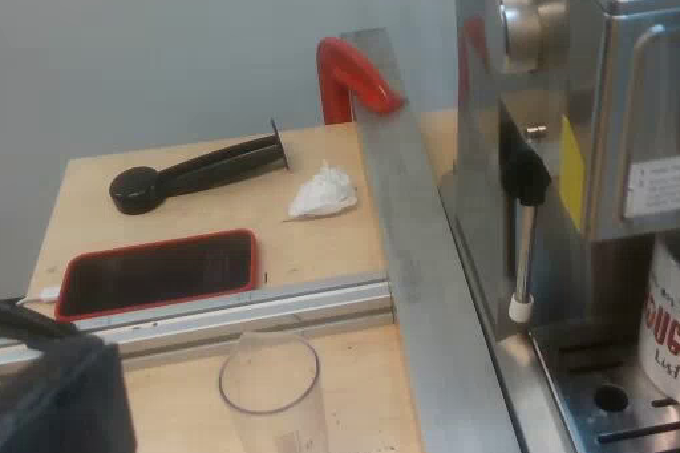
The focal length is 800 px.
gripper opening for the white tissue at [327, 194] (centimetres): 4.7
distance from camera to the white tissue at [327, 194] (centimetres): 66.9
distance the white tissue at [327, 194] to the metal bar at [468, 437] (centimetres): 28.0
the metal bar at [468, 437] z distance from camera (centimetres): 44.1
